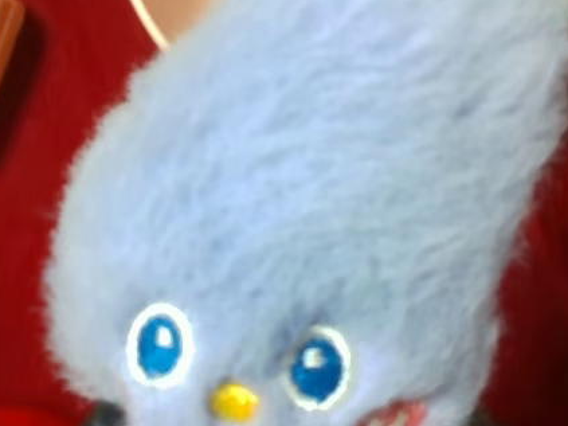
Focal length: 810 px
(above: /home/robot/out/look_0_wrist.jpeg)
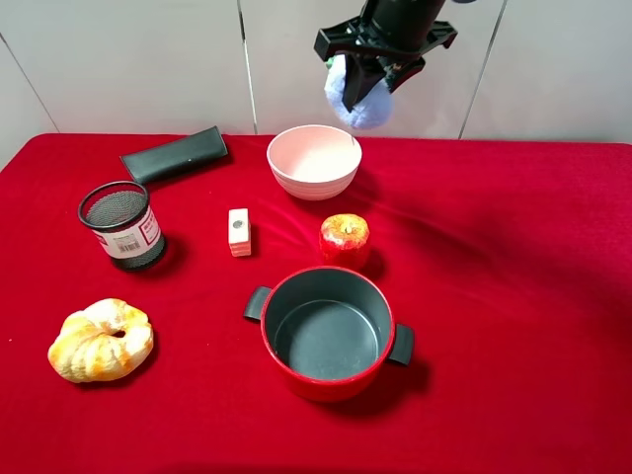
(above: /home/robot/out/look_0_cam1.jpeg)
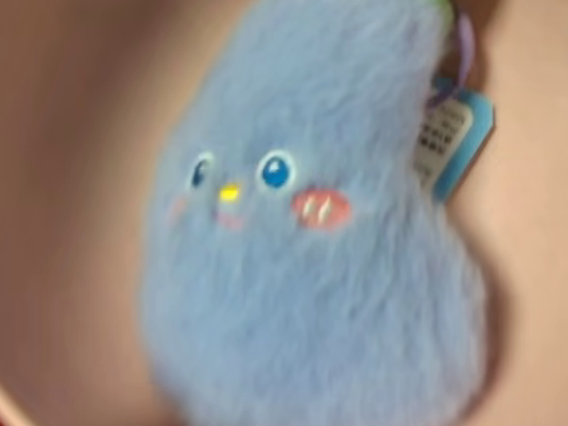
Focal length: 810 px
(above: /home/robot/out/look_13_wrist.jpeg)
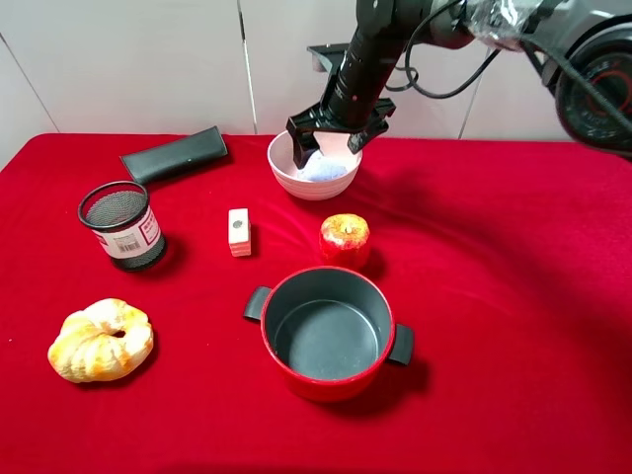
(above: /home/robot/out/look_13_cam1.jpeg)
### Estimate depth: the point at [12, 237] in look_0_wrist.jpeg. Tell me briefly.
Depth: 29.4 cm.

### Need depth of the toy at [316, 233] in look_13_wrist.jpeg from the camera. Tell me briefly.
I'd estimate 17.3 cm.

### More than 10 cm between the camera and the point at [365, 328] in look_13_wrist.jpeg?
Yep.

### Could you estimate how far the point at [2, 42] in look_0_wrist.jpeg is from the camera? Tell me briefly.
Around 27.8 cm.

